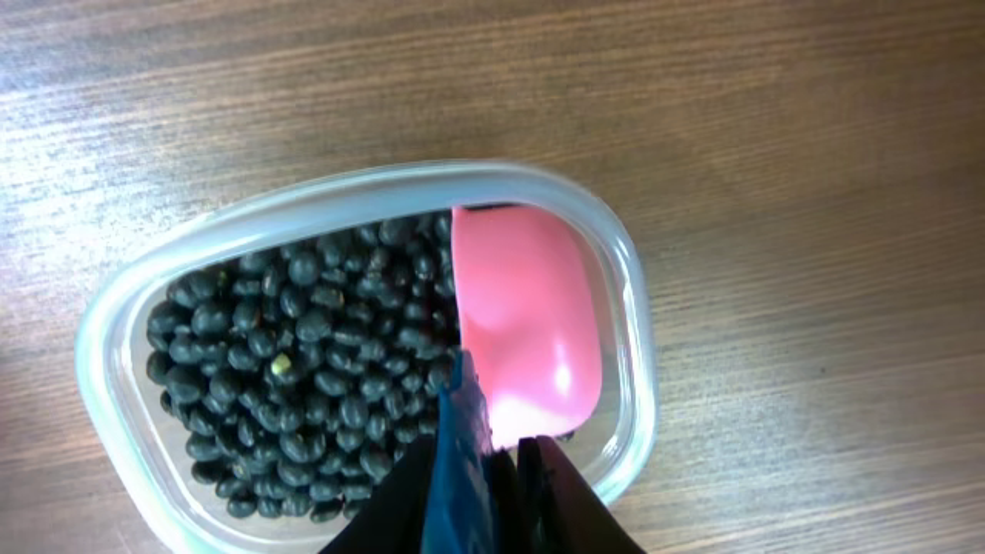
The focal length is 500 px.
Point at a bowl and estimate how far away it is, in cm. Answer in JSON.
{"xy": [327, 205], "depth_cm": 12.7}
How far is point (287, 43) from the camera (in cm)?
18.1
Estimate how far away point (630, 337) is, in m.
0.145
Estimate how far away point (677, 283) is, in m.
0.218
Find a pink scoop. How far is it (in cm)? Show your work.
Pixel: (520, 282)
Edge pixels: (460, 331), (592, 312)
Span in the image = √((592 − 460)² + (331 − 312)²) = 133 px
Actual span ≈ 3.8 cm
Distance = focal length × actual span / span in the image = 500 × 3.8 / 133 = 14.3 cm
